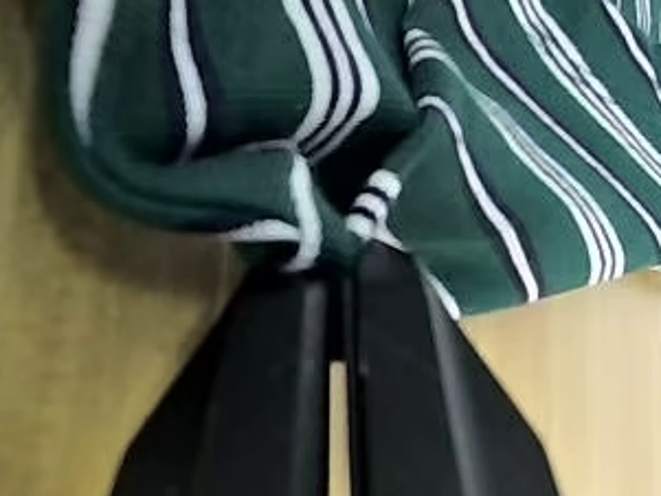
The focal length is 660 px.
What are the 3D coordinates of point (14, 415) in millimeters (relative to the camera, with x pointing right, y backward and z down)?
(-43, -88, 23)

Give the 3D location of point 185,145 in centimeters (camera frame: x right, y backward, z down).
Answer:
(-2.0, -8.9, -1.4)

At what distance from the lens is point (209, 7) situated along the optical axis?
0.091m

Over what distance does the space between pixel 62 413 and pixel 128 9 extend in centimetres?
5.7

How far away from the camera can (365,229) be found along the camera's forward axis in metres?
0.102

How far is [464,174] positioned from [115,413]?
81mm

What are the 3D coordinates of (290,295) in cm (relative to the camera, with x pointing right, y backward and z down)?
(-0.5, -7.8, 0.5)

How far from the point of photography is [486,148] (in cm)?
14.6

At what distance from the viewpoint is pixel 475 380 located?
7.1 cm

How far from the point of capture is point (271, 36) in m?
0.096

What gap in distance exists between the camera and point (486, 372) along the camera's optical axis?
0.073m

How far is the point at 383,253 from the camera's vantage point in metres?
0.085

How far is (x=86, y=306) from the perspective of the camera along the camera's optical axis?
0.093 m

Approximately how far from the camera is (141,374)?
3.93 inches

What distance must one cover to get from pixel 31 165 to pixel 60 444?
1.58 inches

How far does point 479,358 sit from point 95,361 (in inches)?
2.13
